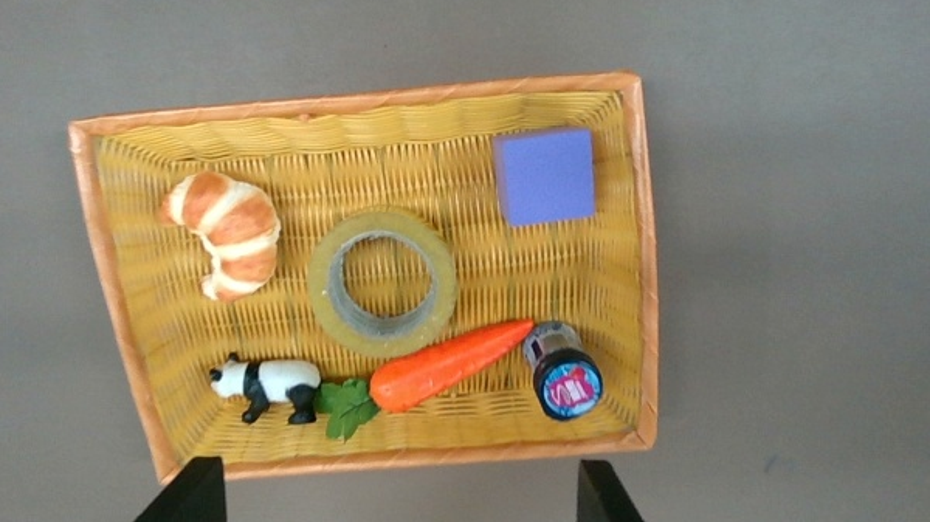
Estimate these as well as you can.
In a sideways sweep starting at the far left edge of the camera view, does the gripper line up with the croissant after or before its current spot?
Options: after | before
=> before
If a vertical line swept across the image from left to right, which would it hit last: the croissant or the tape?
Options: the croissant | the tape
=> the tape
